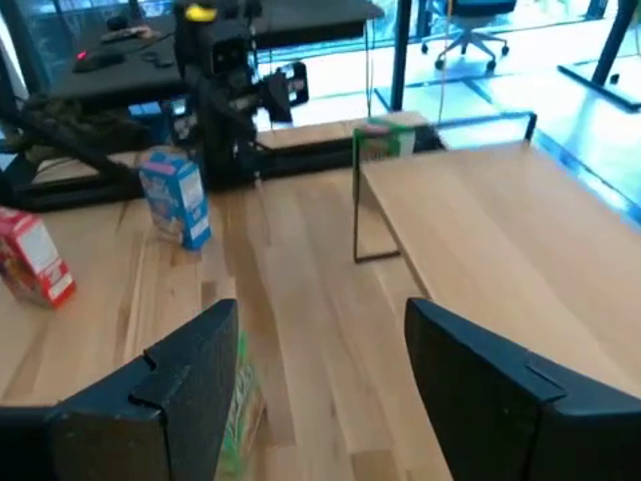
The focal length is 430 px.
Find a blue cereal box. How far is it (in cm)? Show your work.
Location: (168, 174)
Edges: (164, 153), (187, 247)
Span in the image = sqrt((187 - 164)^2 + (247 - 153)^2) = 97 px
Real span: about 13.4 cm
Distance = focal length * real span / span in the image = 430 * 13.4 / 97 = 59.4 cm
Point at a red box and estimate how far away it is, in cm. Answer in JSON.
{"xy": [8, 231], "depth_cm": 47.7}
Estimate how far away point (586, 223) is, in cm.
37.6
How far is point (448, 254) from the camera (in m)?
0.362
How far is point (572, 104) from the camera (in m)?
2.728
